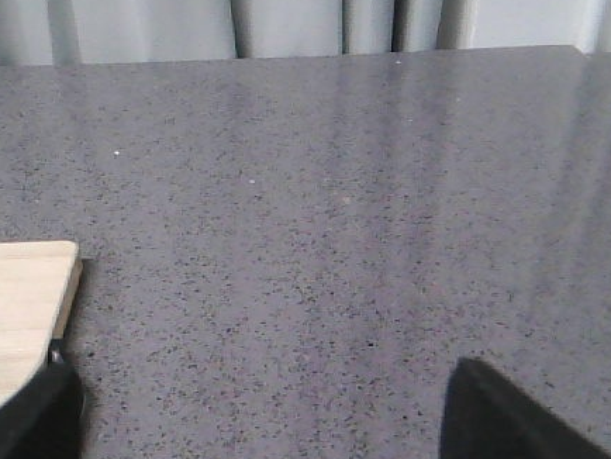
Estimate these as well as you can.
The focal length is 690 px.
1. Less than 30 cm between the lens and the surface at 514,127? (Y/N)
N.
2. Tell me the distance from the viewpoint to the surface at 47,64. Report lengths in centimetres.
Around 70.2 cm.
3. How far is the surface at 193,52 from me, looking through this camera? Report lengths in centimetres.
Around 70.0 cm.
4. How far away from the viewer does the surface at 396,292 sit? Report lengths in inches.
Around 16.0 in.
